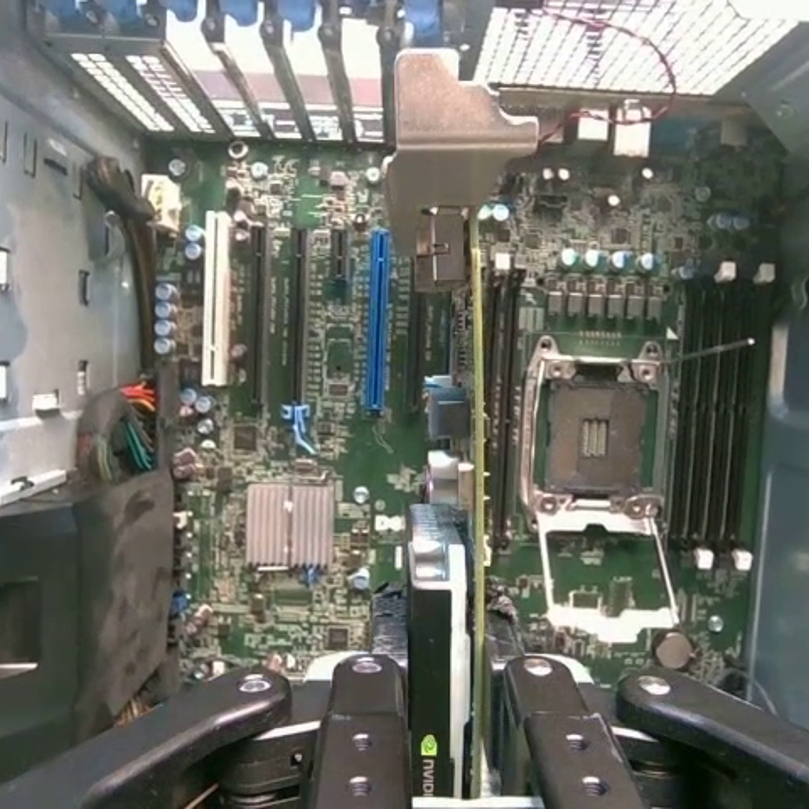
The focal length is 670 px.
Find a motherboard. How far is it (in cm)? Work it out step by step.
Pixel: (329, 375)
Endpoints: (176, 424), (762, 397)
Size in pixels = sqrt((762 - 176)**2 + (424 - 397)**2) = 587 px
Real size ~ 30.8 cm
Depth = focal length * real size / size in pixels = 670 * 30.8 / 587 = 35.2 cm
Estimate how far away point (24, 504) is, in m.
0.227
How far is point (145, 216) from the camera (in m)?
0.293
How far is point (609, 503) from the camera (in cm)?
34.9
